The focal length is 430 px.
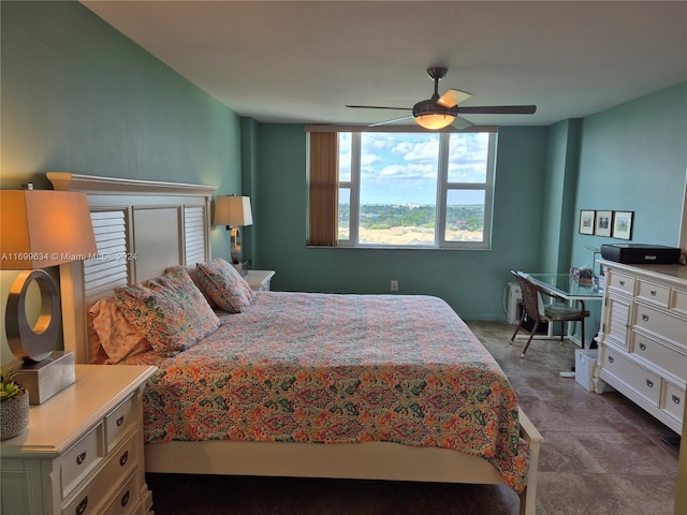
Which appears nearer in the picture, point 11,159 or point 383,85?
point 11,159

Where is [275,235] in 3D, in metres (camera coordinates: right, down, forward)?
(-0.86, -0.28, 5.42)

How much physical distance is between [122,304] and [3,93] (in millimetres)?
1022

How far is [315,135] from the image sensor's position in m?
5.24

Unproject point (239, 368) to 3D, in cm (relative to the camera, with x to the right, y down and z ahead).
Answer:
(-49, 53, 205)

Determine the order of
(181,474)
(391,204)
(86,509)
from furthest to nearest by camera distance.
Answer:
(391,204) > (181,474) > (86,509)

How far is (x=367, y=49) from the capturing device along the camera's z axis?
8.55 ft

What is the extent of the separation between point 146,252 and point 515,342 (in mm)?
3705

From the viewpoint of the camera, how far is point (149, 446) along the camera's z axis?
2049 mm

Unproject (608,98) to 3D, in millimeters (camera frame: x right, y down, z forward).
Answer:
(2300, -1386, 3736)

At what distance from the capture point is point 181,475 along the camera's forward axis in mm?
2330

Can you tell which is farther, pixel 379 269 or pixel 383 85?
pixel 379 269

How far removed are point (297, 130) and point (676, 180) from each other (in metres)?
3.79

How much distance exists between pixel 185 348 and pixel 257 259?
10.8ft

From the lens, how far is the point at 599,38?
2363 mm

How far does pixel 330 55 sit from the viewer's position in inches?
107

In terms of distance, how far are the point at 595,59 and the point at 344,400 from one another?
8.50 ft

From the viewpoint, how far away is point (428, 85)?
338 cm

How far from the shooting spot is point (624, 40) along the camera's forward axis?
239 cm

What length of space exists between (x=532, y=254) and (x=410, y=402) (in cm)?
401

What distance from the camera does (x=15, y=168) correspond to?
1729mm

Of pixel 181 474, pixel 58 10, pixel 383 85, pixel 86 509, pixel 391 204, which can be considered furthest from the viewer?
pixel 391 204

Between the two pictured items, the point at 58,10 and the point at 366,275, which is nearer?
the point at 58,10
